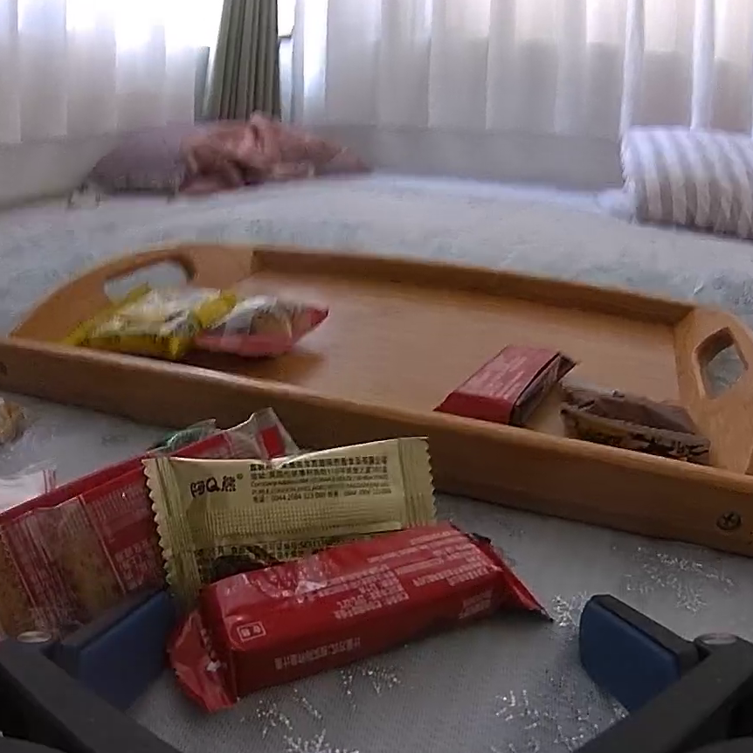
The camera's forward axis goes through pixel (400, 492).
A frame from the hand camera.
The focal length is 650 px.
Determine the 3D coordinates of the red cracker packet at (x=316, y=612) in the camera frame, defined as x right, y down, z forward, and express them in millimetres.
(-15, 37, 139)

